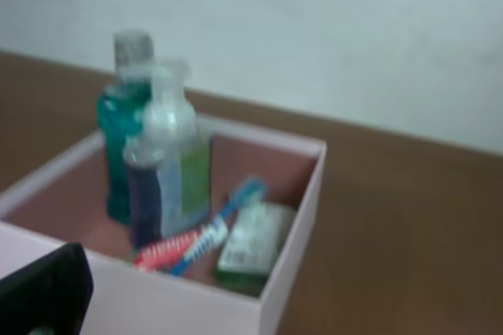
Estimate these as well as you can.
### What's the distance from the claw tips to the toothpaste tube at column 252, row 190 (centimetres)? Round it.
Approx. 32 cm

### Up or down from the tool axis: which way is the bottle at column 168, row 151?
Down

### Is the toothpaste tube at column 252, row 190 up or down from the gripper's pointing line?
Down

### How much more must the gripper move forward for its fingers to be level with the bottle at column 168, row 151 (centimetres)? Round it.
Approx. 22 cm

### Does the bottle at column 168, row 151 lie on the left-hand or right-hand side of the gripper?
Left

